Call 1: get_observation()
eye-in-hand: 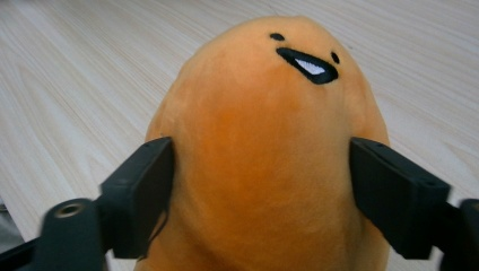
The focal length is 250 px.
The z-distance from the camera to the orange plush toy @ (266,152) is eight centimetres.
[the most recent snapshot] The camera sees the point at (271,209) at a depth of seven centimetres.
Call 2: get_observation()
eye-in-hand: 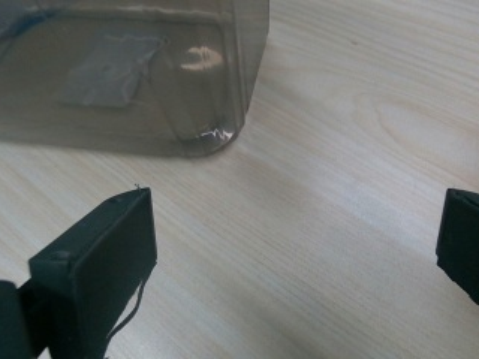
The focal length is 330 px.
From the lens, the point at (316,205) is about sixteen centimetres away.
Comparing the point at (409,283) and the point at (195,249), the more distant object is the point at (195,249).
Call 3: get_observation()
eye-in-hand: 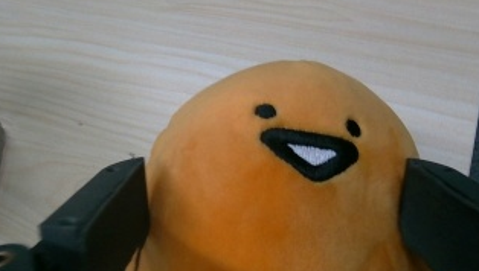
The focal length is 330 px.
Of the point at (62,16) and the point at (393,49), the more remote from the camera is the point at (62,16).
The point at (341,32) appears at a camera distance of twenty-three centimetres.
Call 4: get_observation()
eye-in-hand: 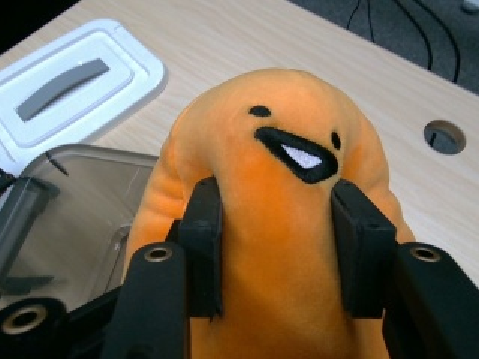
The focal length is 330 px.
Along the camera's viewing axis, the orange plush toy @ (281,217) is eight centimetres out.
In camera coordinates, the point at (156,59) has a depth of forty-four centimetres.
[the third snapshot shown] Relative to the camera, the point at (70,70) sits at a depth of twenty-seven centimetres.
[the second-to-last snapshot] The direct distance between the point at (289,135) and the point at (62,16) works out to thirty centimetres.
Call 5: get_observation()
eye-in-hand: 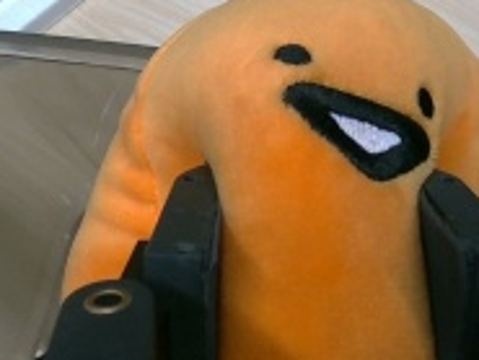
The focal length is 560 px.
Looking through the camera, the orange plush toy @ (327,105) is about eight centimetres away.
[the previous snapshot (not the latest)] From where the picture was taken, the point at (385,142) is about thirty-nine centimetres away.
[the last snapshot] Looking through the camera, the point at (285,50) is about eight centimetres away.
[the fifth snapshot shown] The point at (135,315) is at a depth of seven centimetres.
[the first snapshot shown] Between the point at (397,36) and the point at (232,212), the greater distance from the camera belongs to the point at (397,36).
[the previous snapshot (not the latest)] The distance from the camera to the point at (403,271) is six centimetres.
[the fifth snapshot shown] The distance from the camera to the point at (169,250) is seven centimetres.
